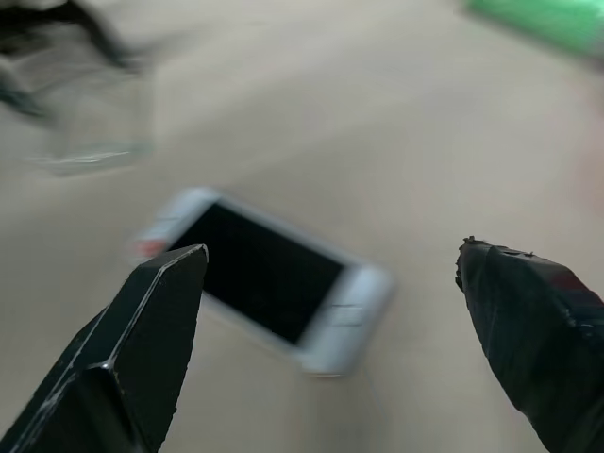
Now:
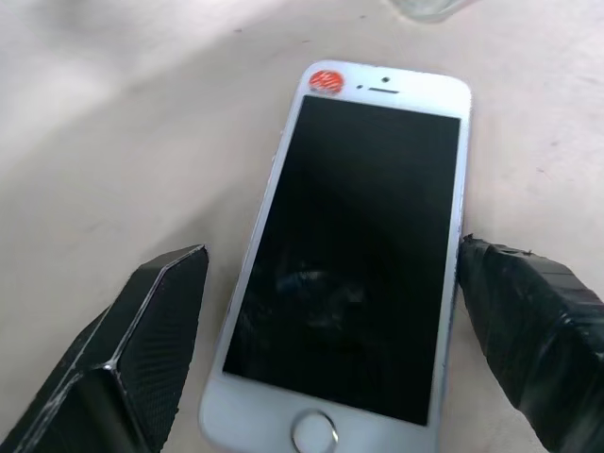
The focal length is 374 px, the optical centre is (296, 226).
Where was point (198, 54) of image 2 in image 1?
[121, 176]
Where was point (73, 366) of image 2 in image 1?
on the gripper
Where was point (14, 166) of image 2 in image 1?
out of view
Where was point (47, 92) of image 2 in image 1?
[25, 194]
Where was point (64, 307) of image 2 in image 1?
out of view
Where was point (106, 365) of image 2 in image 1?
on the gripper
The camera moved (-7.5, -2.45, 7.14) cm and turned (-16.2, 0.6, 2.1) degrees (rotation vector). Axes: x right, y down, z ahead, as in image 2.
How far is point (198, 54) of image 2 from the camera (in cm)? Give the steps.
Match in image 1: (121, 176)
Lens distortion: small
With the camera's turn undone = (121, 176) rotated by (16.2, -0.6, -2.1) degrees = (98, 68)
Disparity in x = 98 - 198 = -100 px
Pixels from centre = 98 - 296 = -198 px
Depth = (focal length · move right - pixels from centre · move ahead) / disparity = (374 · (-7.5) - (-198) · 7.14) / (-100) = (-2805 - (-1413.72)) / (-100) = -1391.28 / (-100) = 13.9 cm
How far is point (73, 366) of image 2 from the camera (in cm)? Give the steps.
Match in image 1: it moves with the camera, so can't triangulate
Depth ≈ 5.6 cm
